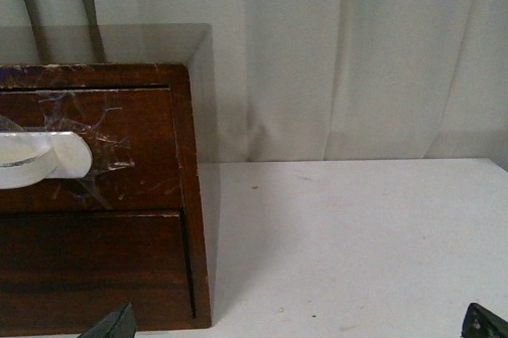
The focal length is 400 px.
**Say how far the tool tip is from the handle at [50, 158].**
approx. 7.9 inches

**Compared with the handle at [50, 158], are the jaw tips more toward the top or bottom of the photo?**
bottom

